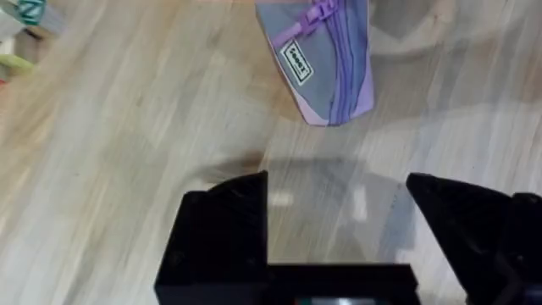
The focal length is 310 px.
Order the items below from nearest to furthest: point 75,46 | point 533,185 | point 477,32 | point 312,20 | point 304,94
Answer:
point 312,20
point 304,94
point 533,185
point 477,32
point 75,46

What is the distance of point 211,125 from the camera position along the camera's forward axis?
0.33 meters

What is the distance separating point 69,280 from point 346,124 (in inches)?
12.75

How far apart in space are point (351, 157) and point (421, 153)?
70 millimetres

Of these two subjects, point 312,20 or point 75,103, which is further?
point 75,103

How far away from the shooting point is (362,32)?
9.81 inches

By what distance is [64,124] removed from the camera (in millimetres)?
333

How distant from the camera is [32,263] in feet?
1.04

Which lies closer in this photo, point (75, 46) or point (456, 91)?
point (456, 91)

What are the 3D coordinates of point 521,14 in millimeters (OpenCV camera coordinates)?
(265, -147, 323)

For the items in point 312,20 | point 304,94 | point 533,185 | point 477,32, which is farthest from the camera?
point 477,32

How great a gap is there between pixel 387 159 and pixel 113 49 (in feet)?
1.04

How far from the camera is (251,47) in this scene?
0.33 m

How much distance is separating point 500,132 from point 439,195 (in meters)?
0.20

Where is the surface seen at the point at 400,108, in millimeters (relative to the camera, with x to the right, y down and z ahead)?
(136, -49, 318)

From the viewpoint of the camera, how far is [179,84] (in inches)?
13.09

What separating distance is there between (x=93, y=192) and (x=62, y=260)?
2.92 inches

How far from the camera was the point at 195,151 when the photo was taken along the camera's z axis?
0.32 m

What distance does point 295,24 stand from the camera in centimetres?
25.5

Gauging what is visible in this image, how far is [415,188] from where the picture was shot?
7.40 inches

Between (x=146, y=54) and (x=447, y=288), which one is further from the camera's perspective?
(x=146, y=54)

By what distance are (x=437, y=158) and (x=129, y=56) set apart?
34.3cm

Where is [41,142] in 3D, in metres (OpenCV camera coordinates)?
(-0.244, -0.014, 0.332)
